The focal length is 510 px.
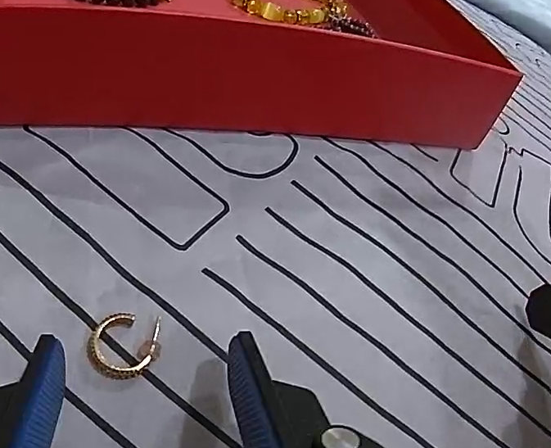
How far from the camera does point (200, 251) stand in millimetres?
156

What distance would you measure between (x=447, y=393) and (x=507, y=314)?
0.054 metres

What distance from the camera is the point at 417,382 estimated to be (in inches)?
6.11

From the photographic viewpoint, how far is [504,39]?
440mm

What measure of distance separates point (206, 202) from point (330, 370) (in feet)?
0.225

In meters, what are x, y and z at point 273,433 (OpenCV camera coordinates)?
(0.001, 0.037, 0.084)

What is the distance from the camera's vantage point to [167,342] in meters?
0.133

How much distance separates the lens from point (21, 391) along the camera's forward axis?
0.085m

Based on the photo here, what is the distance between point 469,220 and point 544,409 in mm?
89

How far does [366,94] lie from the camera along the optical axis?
0.199m

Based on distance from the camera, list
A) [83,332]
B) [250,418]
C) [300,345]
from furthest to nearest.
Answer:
[300,345], [83,332], [250,418]

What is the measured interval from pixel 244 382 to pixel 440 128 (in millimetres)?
171

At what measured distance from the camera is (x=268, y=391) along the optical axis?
0.096 m

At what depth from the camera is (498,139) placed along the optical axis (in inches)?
11.05

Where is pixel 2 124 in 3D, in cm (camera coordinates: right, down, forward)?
(-9.4, -3.6, 15.6)

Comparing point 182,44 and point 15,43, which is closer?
point 15,43

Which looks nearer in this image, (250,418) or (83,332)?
(250,418)

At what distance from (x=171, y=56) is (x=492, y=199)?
0.168m

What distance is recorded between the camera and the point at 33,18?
5.06 inches

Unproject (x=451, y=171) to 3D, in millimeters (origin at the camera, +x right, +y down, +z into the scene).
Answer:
(87, -24, 236)

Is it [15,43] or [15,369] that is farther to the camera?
[15,43]

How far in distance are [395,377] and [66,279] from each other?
4.15 inches

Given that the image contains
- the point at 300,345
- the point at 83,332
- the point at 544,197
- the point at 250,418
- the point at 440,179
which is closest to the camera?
the point at 250,418
